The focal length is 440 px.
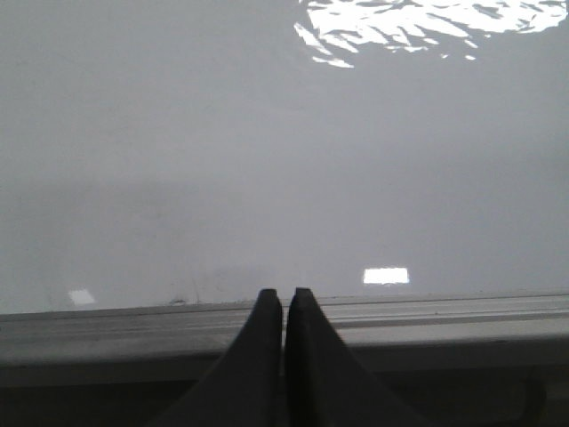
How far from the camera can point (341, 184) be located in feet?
0.656

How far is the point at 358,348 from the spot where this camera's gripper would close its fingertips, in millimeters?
51

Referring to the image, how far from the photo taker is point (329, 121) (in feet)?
0.679

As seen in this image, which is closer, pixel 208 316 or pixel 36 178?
pixel 208 316

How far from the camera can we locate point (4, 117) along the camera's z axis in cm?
19.3

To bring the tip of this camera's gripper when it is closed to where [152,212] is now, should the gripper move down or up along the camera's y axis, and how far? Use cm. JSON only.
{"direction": "up", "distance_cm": 2.6}

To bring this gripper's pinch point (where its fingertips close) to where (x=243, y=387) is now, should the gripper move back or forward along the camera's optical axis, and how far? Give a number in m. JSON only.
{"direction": "back", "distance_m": 0.046}

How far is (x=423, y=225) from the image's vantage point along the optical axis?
0.644ft

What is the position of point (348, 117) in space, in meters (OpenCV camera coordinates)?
(0.030, -0.037, 0.208)

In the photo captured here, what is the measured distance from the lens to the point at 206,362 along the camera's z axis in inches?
6.02

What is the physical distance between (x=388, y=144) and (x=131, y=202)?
0.120m

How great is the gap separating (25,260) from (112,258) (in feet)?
0.117

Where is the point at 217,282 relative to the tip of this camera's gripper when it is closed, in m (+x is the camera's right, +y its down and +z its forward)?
(-0.028, 0.004, 0.070)

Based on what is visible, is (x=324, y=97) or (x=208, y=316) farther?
(x=324, y=97)

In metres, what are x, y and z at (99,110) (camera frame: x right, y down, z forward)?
(-0.084, -0.039, 0.200)

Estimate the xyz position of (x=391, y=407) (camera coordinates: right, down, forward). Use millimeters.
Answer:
(16, 32, 66)

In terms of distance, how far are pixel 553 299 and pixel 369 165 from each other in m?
0.090

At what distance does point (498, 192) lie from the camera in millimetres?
203

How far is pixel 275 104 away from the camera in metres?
0.207

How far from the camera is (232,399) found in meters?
0.066

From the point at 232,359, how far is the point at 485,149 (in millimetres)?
175

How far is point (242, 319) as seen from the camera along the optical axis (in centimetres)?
16.1

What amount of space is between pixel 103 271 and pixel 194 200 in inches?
1.89

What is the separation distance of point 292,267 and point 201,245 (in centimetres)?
4.1

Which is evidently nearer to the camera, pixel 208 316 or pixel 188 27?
pixel 208 316
